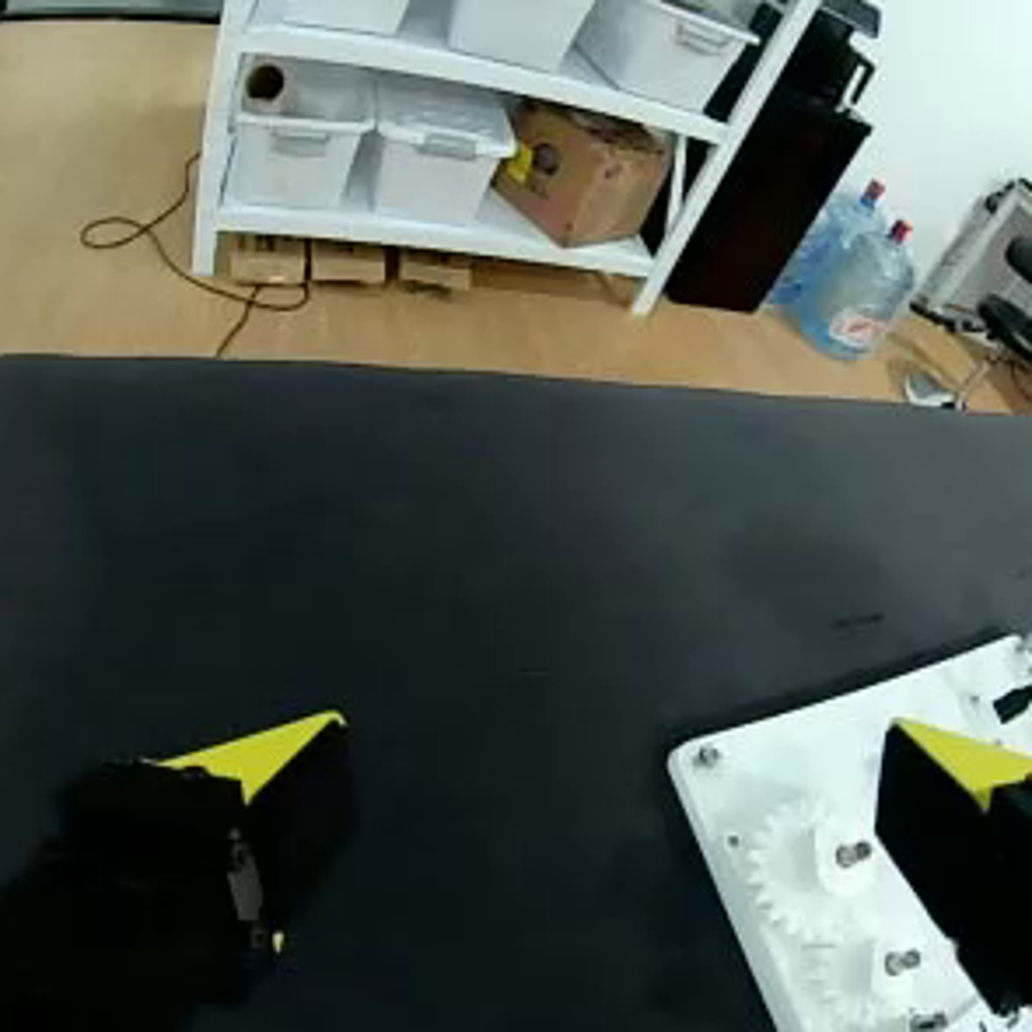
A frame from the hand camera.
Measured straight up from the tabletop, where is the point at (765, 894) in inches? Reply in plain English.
The point at (765, 894) is 0.7 in above the tabletop.

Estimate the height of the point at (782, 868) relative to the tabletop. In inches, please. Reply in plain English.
The point at (782, 868) is 0.7 in above the tabletop.

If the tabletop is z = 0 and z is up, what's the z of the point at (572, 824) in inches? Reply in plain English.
The point at (572, 824) is 0.0 in above the tabletop.

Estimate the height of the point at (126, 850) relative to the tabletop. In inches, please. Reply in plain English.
Relative to the tabletop, the height of the point at (126, 850) is 6.9 in.

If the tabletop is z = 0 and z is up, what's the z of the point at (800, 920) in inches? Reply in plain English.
Relative to the tabletop, the height of the point at (800, 920) is 0.7 in.

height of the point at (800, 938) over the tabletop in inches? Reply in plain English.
Measured up from the tabletop, the point at (800, 938) is at 0.6 in.

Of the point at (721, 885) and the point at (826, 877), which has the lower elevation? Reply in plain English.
Of the point at (721, 885) and the point at (826, 877), the point at (721, 885) is lower.

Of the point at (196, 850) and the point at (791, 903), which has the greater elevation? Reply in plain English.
The one that's higher is the point at (196, 850).

